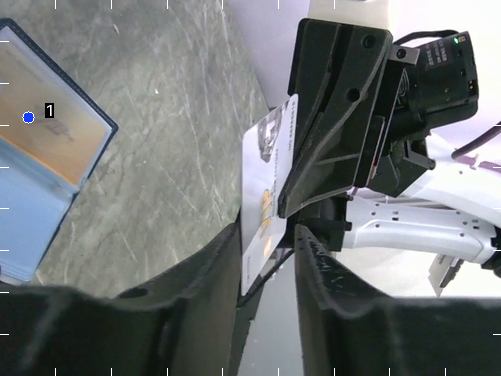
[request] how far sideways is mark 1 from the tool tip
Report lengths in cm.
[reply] It comes to 16.0 cm to the left.
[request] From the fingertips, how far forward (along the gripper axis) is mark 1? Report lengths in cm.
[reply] Estimated 9.1 cm.
